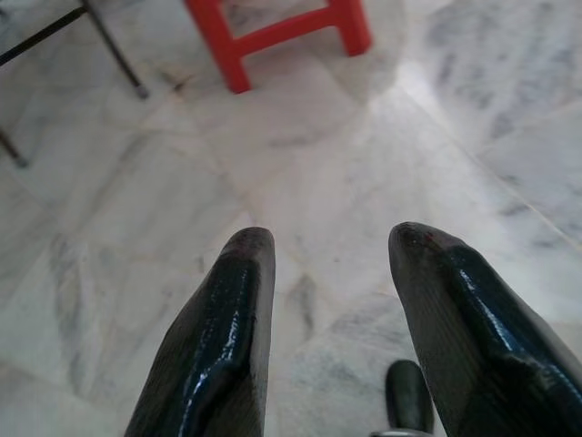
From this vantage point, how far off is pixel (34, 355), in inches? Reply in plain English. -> Pixel (34, 355) sits 35.0 inches from the camera.
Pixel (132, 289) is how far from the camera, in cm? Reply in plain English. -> The range from the camera to pixel (132, 289) is 85.1 centimeters.
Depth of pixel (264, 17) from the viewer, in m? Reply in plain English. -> In this image, the depth of pixel (264, 17) is roughly 0.922 meters.
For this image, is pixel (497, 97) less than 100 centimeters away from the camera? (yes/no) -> Yes.
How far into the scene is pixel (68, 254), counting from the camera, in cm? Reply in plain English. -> From the viewpoint of this photo, pixel (68, 254) is 92.2 centimeters away.
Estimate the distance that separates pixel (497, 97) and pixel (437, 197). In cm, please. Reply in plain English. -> The 3D distance between pixel (497, 97) and pixel (437, 197) comes to 24.9 centimeters.
